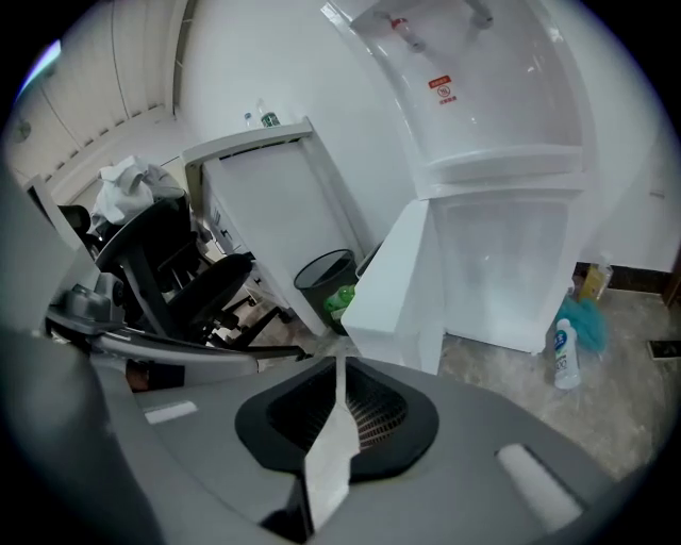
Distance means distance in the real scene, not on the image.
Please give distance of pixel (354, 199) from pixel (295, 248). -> Estimated: 32.1 cm.
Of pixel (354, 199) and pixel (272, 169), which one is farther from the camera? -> Pixel (354, 199) is more distant.
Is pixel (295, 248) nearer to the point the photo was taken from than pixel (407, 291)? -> nope
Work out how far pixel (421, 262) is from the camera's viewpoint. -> It's 14.6 cm away.
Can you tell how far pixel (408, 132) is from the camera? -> It's about 18.8 cm away.
